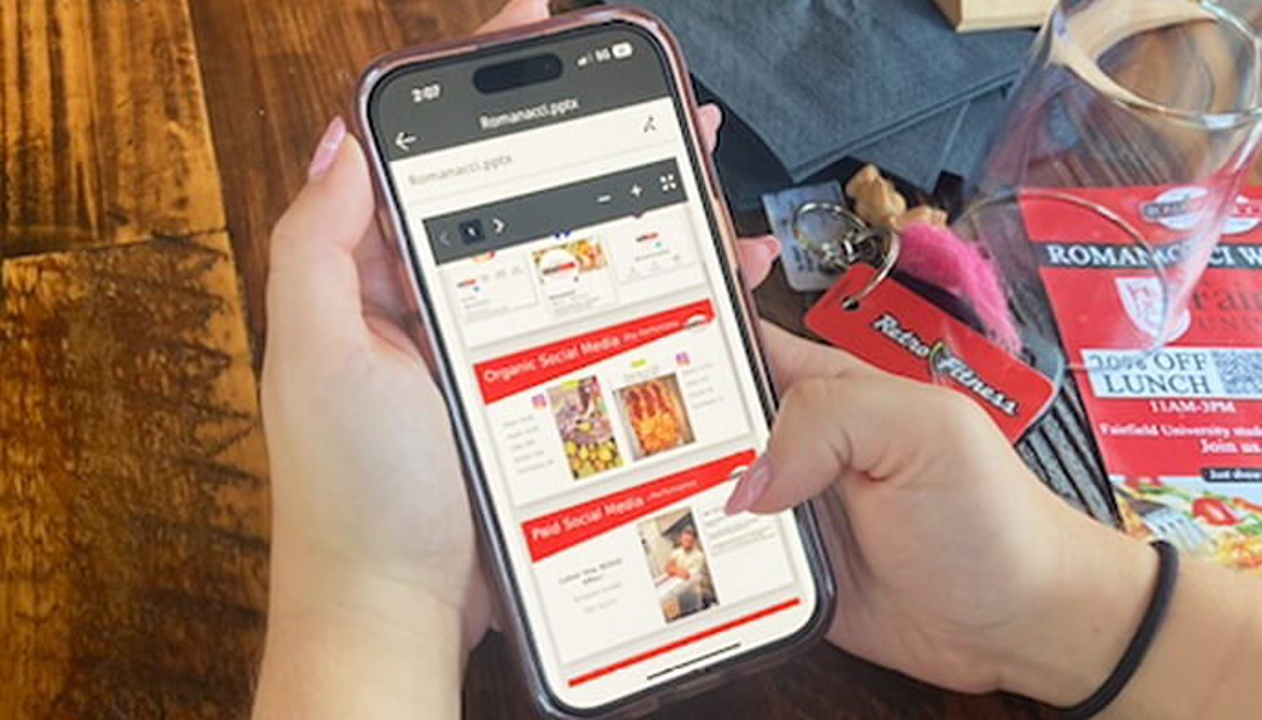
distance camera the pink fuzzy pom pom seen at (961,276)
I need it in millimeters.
Close to 428 mm.
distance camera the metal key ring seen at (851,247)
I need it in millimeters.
Close to 426 mm.
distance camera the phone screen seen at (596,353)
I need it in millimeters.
Close to 379 mm.
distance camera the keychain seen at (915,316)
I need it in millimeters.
Close to 421 mm.
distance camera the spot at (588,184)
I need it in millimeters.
Close to 382 mm.
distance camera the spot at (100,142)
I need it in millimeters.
Close to 433 mm.
